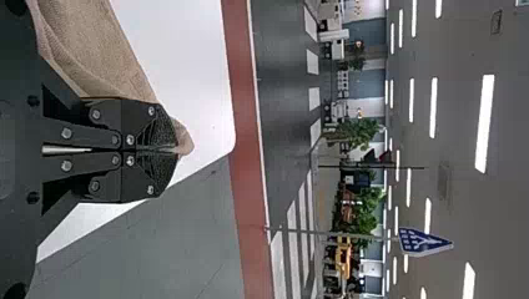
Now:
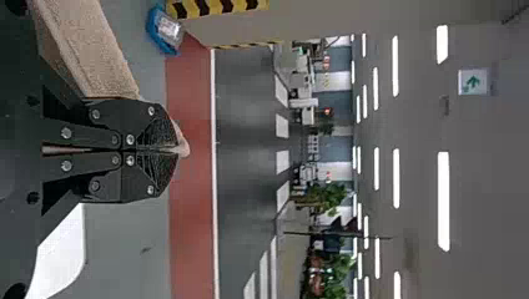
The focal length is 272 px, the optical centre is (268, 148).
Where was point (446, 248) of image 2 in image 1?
[483, 170]
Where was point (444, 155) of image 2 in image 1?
[490, 78]
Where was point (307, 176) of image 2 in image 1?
[338, 112]
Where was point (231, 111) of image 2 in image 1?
[267, 47]
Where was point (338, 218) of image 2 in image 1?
[371, 151]
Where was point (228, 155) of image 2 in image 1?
[267, 93]
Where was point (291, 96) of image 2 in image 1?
[320, 29]
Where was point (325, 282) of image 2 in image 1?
[355, 212]
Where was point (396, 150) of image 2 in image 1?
[434, 79]
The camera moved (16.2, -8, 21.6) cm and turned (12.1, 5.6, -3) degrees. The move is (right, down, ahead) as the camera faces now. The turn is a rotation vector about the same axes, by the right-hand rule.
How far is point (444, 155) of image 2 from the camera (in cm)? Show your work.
In image 1: (490, 78)
Lens distortion: small
Without the rotation = (490, 78) rotated by (-12.1, -5.6, 3) degrees = (446, 149)
Disparity in y = 149 - 155 = -6 px, too small to triangulate
Depth ≈ 340.1 cm
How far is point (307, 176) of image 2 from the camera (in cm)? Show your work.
In image 1: (338, 112)
Lens distortion: small
Without the rotation = (338, 112) rotated by (-12.1, -5.6, 3) degrees = (310, 173)
Disparity in x = 310 - 307 = 3 px, too small to triangulate
Depth ≈ 940.2 cm
